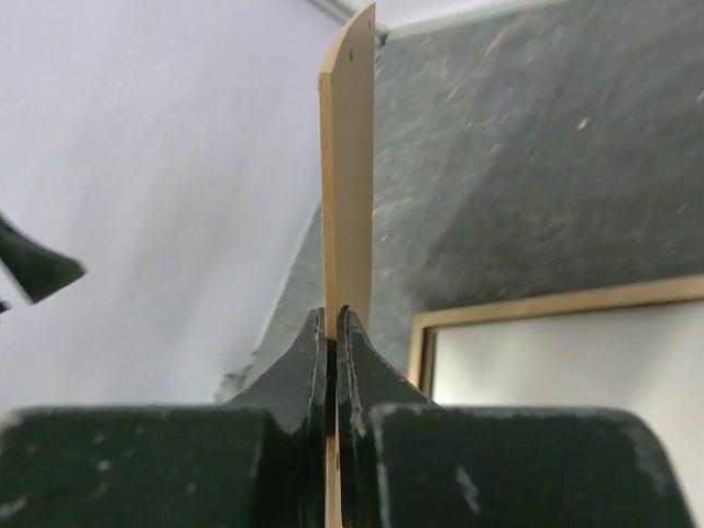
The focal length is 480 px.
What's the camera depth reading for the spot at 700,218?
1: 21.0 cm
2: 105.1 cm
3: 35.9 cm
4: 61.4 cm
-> 3
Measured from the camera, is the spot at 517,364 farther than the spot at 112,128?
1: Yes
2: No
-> 2
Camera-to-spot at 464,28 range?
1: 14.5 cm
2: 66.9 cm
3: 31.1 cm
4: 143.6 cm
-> 2
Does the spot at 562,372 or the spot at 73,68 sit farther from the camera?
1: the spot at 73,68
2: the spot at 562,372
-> 1
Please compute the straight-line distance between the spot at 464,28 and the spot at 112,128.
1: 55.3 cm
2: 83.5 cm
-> 1
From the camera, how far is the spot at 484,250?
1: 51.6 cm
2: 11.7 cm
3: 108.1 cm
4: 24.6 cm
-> 1
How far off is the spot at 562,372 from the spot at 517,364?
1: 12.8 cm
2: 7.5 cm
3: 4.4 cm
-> 3
